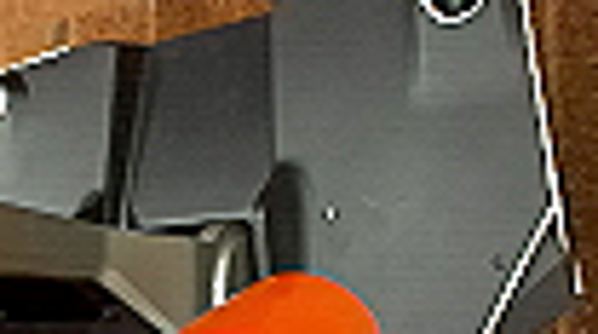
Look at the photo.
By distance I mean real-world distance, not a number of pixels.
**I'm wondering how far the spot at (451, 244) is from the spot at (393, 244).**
47 millimetres

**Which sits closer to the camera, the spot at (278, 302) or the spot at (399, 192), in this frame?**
the spot at (278, 302)

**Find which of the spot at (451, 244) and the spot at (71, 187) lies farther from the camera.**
the spot at (71, 187)

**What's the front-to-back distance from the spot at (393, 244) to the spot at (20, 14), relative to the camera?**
620 millimetres

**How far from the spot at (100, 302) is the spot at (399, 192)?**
248 millimetres

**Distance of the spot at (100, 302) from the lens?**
371 millimetres

